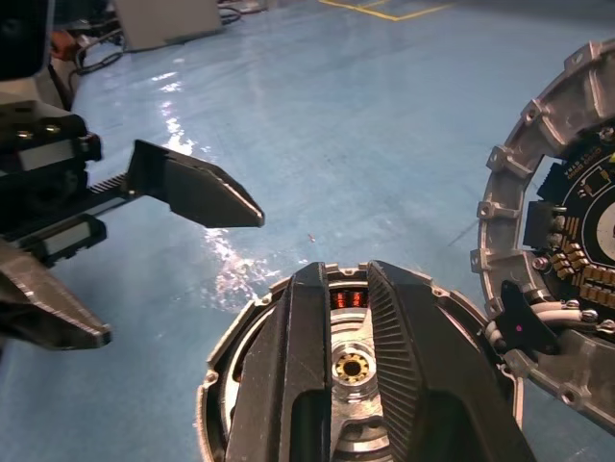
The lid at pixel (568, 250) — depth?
10.2 centimeters
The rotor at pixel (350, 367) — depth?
11.6 centimeters
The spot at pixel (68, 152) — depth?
14.8 centimeters
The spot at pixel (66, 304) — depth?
10.4 centimeters
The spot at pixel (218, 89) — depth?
46.4 centimeters
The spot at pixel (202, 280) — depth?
20.6 centimeters
